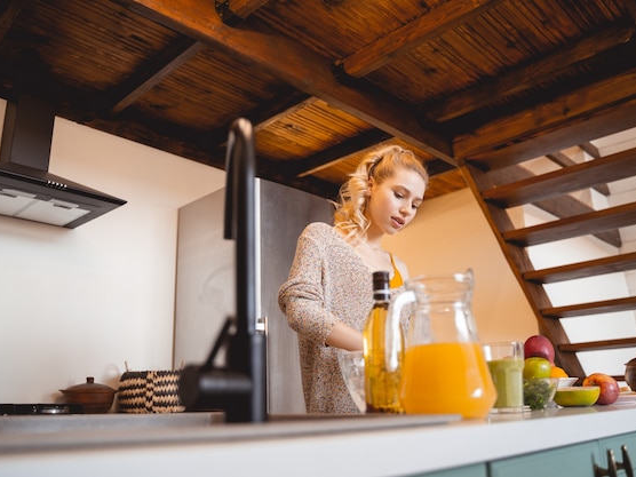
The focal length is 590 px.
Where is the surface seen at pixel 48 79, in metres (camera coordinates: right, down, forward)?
(-1.51, -0.89, 3.28)

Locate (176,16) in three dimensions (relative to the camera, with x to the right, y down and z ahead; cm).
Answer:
(-57, -90, 237)

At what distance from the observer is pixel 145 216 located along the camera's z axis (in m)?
3.67

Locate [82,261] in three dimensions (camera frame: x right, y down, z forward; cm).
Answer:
(-134, 13, 332)

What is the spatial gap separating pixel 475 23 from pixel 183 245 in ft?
6.93

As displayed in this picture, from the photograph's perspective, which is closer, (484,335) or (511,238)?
(511,238)

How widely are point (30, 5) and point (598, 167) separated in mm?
2857

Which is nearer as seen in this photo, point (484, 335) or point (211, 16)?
point (211, 16)

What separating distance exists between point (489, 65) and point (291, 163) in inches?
65.8

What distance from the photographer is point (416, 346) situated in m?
0.85

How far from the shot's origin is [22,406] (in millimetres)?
2461

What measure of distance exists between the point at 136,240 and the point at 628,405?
2845 millimetres

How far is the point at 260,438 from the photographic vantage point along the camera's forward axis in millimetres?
491

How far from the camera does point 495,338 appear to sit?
14.2 feet

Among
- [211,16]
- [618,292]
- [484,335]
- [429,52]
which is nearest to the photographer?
[211,16]

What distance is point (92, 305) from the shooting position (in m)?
3.32

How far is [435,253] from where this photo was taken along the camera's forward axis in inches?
191

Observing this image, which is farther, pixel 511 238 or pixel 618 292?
pixel 618 292

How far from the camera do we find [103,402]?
3018mm

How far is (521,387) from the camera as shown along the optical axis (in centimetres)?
107

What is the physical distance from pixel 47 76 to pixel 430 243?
122 inches

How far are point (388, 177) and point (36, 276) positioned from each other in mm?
2188

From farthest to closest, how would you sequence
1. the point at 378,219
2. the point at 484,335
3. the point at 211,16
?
the point at 484,335
the point at 211,16
the point at 378,219
